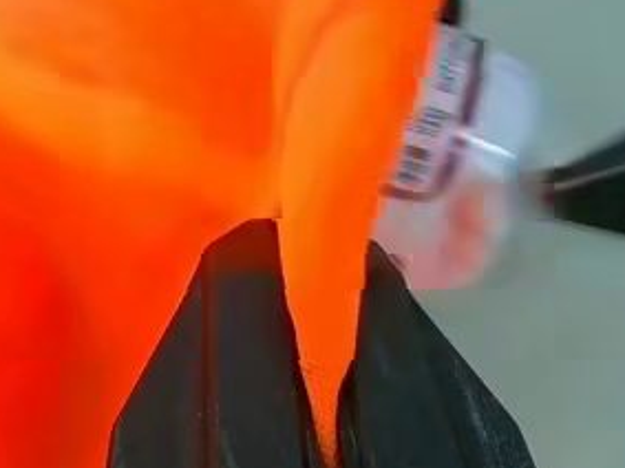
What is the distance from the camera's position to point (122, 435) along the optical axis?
0.063 m

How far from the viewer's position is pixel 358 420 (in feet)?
0.214

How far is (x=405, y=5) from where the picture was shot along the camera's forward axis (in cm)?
8.4

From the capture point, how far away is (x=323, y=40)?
0.274 ft

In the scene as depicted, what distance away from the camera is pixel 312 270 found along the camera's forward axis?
0.072 m

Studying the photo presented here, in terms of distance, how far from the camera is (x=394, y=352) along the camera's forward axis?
0.228ft

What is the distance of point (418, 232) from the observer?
0.130 m

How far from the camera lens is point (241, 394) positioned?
65mm

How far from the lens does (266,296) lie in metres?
0.072
